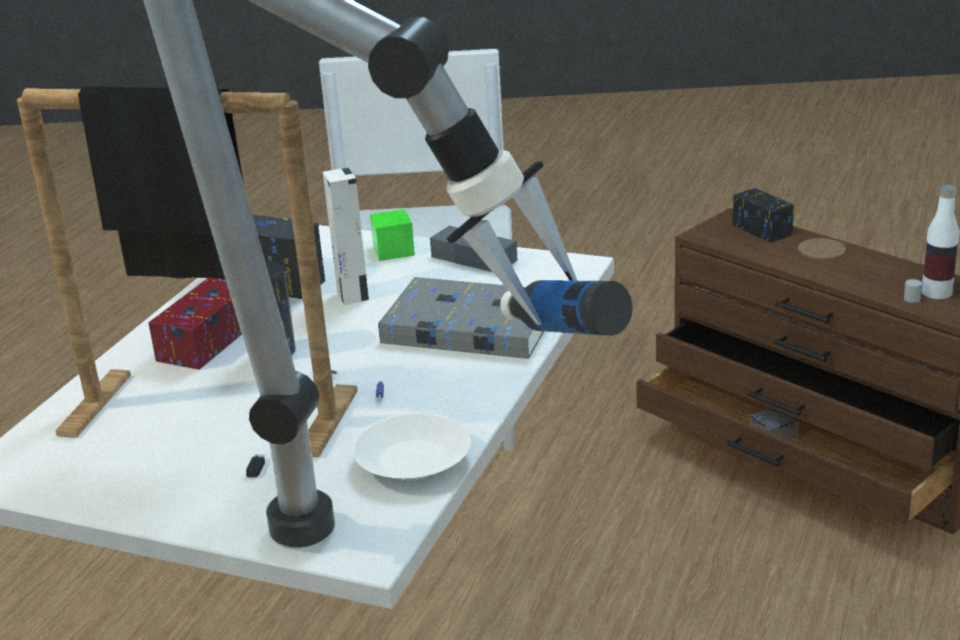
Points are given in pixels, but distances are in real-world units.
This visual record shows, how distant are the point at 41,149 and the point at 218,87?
3.909m

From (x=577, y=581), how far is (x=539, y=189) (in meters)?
1.634

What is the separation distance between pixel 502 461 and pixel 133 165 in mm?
1708

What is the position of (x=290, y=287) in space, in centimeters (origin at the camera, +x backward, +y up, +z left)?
(-210.0, 5.0, 29.0)

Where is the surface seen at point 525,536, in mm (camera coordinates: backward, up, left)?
(-2945, -465, -98)

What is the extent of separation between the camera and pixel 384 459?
169.1 centimetres

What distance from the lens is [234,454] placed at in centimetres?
172.8

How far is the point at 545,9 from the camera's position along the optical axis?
5327 mm

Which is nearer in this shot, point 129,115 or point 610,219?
point 129,115

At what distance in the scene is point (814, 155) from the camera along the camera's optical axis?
4769 mm

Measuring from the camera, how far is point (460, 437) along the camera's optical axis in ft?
5.573

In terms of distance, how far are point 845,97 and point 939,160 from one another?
0.704m

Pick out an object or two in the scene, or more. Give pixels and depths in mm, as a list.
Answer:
- box (195, 326): 1903 mm
- book (456, 319): 1945 mm

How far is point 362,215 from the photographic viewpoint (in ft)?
11.058

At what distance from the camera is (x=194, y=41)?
51.67 inches

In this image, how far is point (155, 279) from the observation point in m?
4.191

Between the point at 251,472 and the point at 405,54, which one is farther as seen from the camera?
the point at 251,472

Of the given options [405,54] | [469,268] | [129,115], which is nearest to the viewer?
[405,54]
